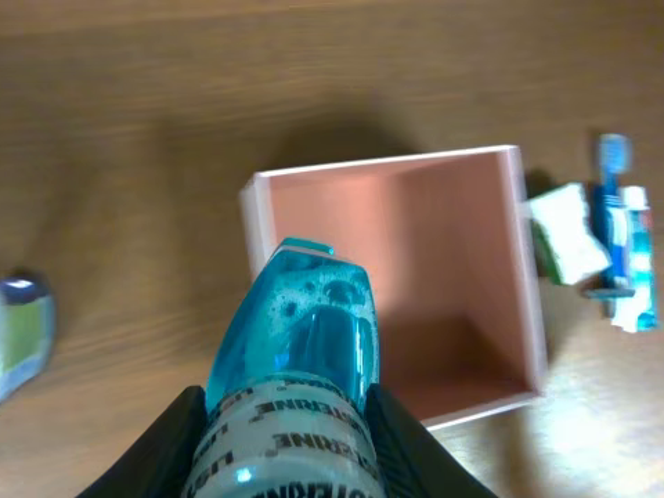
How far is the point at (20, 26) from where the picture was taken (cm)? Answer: I'd say 32.6 centimetres.
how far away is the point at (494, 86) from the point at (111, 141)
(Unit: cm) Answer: Roughly 35.8 centimetres in a straight line.
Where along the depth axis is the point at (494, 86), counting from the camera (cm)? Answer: 45.1 centimetres from the camera.
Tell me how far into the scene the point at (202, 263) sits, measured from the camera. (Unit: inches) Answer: The depth is 14.4 inches.
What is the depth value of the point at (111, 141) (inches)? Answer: Around 13.6 inches.
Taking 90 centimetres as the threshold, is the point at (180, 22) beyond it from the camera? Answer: no
